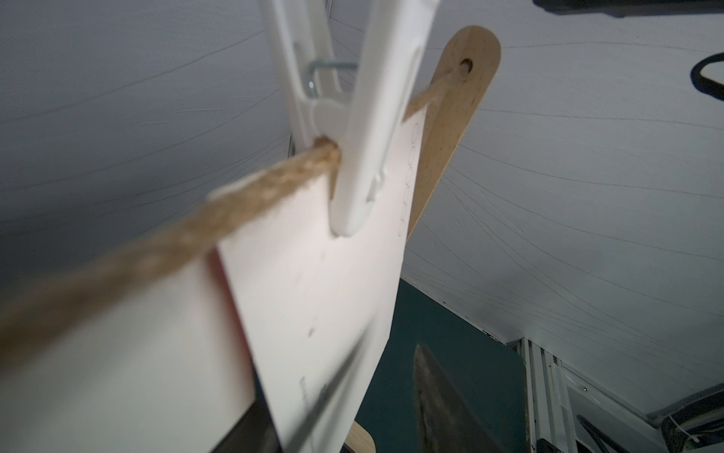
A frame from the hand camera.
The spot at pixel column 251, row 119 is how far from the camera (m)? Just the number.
0.538
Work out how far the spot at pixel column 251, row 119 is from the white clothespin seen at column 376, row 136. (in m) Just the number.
0.567
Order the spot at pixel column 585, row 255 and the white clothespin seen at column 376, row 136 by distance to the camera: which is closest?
white clothespin seen at column 376, row 136
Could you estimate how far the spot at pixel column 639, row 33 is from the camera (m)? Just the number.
0.343
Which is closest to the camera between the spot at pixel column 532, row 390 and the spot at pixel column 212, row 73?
spot at pixel column 212, row 73
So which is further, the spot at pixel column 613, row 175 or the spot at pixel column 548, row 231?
spot at pixel column 548, row 231
